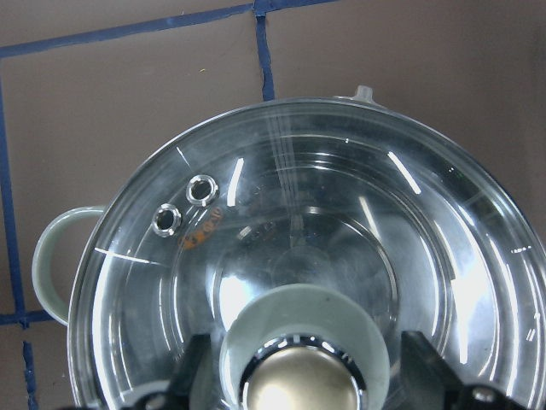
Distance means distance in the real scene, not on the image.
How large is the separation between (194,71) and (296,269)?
196 millimetres

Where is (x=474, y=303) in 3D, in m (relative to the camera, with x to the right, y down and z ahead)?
(0.105, 0.054, 0.211)

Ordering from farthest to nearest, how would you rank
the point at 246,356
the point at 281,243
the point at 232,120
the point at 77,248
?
the point at 77,248 → the point at 281,243 → the point at 232,120 → the point at 246,356

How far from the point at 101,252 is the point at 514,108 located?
0.32 metres

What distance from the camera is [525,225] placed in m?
0.18

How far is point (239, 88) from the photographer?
334 mm

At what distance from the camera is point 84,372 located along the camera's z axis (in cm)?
20.3

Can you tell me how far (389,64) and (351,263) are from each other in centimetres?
17.7

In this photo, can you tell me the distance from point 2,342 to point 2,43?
10.53 inches

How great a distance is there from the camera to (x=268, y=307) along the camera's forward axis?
0.16 metres

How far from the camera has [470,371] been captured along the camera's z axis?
0.705 ft

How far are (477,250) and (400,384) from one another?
0.08 meters

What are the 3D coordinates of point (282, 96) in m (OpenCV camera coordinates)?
(0.004, -0.089, 0.331)

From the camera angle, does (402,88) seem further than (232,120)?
Yes

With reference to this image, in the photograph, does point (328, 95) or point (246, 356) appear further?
point (328, 95)

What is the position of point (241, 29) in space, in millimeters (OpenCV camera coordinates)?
(-31, -147, 335)

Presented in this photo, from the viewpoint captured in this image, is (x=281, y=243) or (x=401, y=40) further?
(x=401, y=40)

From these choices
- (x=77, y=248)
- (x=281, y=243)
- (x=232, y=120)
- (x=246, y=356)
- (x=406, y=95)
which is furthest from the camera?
(x=77, y=248)

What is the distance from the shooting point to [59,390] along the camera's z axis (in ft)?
1.13

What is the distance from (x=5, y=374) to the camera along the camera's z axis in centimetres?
34.9

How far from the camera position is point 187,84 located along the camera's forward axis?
13.30 inches

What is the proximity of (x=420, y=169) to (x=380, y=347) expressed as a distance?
95mm

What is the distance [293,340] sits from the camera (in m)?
0.14
